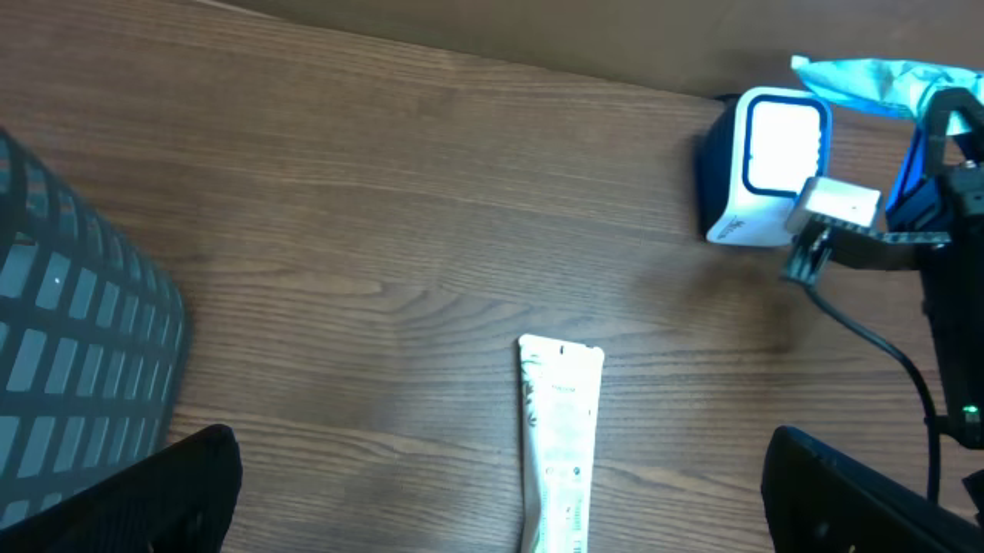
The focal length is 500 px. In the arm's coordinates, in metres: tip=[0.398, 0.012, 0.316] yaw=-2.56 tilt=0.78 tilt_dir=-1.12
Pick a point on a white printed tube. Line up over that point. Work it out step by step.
White printed tube: at (558, 363)
Where the gripper would land: (442, 442)
Gap right in the picture ≈ 0.095 m
Gap up in the picture ≈ 0.064 m
Picture right, in the arm's axes = (cos(yaw), sin(yaw)) = (cos(-2.56), sin(-2.56)) = (-0.836, -0.549)
Picture up, in the arm's axes = (-sin(yaw), cos(yaw)) = (0.549, -0.836)
Move = gap right × picture right + gap up × picture up = 0.095 × (-0.836, -0.549) + 0.064 × (0.549, -0.836) = (-0.044, -0.106) m
Goal = tip + move = (0.398, 0.012) + (-0.044, -0.106) = (0.354, -0.094) m
Distance to move = √((-0.044)² + (-0.106)²) = 0.115 m
Lined up to begin with (within 0.02 m)? 0.115 ≥ 0.02, so no
